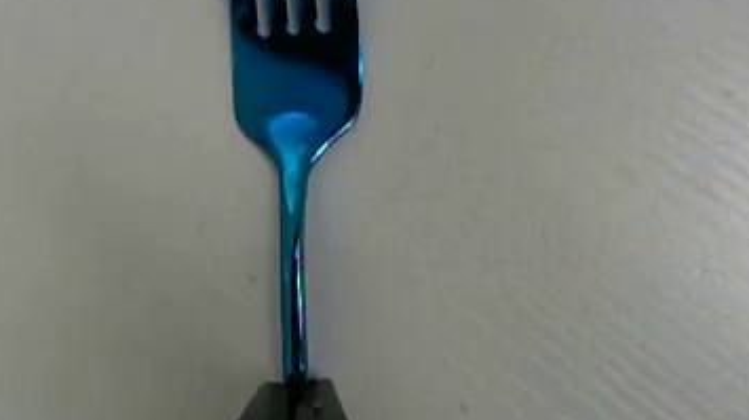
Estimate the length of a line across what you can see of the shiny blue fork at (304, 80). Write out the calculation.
Real size ~ 2.3 cm
Opposite edges: (232, 86), (362, 77)
Apparent size = sqrt((362 - 232)**2 + (86 - 77)**2) = 130 px
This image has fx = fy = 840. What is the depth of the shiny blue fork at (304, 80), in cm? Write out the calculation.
Distance from the camera = focal length * real size / apparent size = 840 * 2.3 / 130 = 14.9 cm
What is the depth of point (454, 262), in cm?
14.4
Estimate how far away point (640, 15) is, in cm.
13.6
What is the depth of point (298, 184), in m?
0.145
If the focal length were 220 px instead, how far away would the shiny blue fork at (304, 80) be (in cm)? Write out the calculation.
Distance from the camera = focal length * real size / apparent size = 220 * 2.3 / 130 = 3.9 cm
